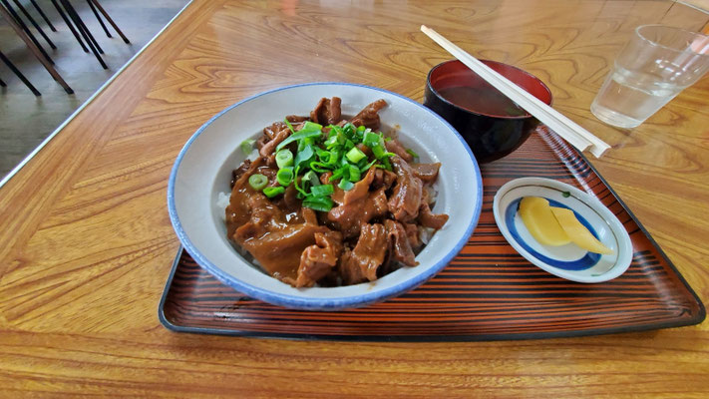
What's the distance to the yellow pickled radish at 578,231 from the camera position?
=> The depth is 25.8 centimetres.
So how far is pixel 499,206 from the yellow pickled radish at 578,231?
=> Around 5.2 centimetres.
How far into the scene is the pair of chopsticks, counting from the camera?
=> It's roughly 27.2 centimetres from the lens.
